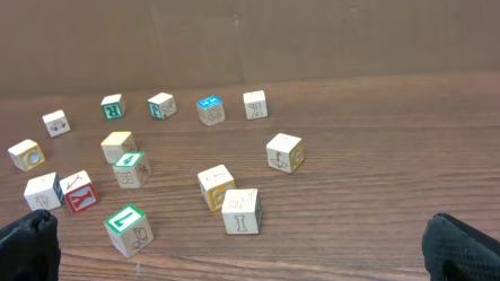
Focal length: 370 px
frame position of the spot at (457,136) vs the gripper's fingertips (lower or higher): higher
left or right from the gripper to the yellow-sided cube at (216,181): left
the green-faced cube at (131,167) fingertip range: 0.352 m
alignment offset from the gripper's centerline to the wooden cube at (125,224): left: 0.114 m, then down: 0.172 m
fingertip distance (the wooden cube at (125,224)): 0.274 m
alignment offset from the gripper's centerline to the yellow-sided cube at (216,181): left: 0.035 m, then down: 0.159 m
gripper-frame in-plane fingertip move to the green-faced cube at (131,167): left: 0.137 m, then down: 0.175 m
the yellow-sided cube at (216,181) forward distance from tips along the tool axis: 0.228 m
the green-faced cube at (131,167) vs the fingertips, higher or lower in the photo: higher
